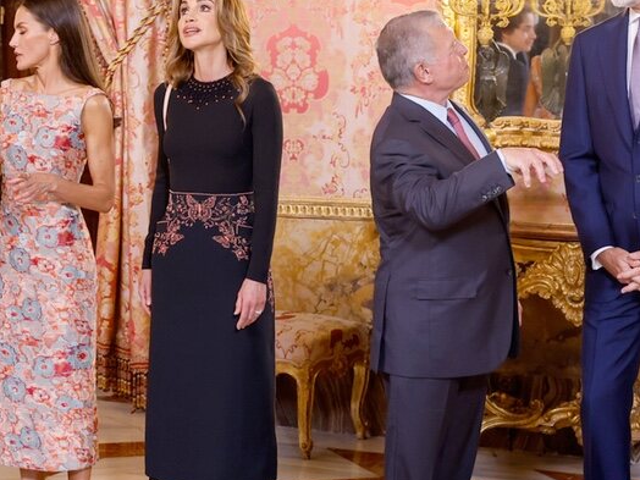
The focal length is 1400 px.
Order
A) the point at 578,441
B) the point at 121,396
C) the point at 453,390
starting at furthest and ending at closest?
1. the point at 121,396
2. the point at 578,441
3. the point at 453,390

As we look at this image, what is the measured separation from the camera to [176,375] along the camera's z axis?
379 cm

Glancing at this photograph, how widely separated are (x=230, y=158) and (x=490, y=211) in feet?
2.46

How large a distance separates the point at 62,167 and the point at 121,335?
9.33ft

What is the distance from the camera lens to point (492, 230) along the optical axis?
11.2 ft

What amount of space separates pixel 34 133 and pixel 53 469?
947mm

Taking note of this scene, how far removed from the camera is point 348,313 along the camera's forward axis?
611cm

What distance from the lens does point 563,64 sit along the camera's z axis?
220 inches

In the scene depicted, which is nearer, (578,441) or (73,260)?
(73,260)

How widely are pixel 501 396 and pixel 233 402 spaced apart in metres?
2.12

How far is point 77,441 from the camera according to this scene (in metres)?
3.97

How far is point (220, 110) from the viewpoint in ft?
12.3

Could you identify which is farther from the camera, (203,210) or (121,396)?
(121,396)

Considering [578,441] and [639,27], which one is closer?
[639,27]

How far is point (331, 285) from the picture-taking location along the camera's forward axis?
20.2 feet

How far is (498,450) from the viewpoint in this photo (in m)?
5.78

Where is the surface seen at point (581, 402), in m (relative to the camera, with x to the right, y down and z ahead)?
(0.69, 0.43, 3.70)

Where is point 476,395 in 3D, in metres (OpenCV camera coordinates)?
(0.39, 0.39, 3.51)

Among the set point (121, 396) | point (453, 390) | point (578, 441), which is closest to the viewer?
point (453, 390)

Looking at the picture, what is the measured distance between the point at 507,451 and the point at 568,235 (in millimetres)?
1297

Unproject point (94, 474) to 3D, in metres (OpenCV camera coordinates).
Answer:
(-0.86, 0.90, 5.34)

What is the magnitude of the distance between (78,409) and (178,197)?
696 millimetres

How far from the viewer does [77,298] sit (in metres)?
3.96
